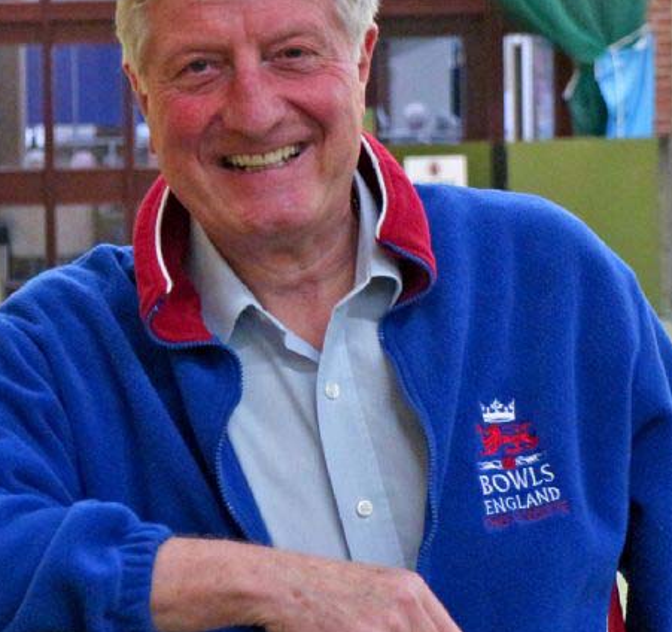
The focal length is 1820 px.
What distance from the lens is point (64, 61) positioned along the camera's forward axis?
1121cm

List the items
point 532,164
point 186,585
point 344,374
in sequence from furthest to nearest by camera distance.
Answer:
point 532,164, point 344,374, point 186,585

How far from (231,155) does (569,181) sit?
30.5ft

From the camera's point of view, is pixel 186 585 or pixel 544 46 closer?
pixel 186 585

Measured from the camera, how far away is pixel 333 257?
1824 mm

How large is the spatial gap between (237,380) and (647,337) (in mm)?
415

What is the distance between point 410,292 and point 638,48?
924 cm

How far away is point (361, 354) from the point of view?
174 cm

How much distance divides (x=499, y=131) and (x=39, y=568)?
33.1ft

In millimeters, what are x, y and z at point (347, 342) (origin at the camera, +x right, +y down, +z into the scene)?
(11, 25, 1743)

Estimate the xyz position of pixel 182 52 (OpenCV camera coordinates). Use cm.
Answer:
(-14, -24, 168)

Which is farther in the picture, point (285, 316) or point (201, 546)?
point (285, 316)

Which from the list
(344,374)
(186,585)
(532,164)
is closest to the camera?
(186,585)

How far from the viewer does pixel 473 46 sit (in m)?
11.2

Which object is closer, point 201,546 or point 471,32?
point 201,546

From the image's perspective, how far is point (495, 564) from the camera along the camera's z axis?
5.45 ft

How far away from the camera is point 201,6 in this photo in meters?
1.65

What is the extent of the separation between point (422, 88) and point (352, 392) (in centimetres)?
976

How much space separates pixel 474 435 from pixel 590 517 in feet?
0.44

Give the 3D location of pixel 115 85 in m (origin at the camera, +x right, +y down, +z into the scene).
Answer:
(-1.39, -1.44, 11.37)

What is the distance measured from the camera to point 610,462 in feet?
5.67

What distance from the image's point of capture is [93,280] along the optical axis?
5.76 feet

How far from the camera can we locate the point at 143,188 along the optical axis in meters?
11.4
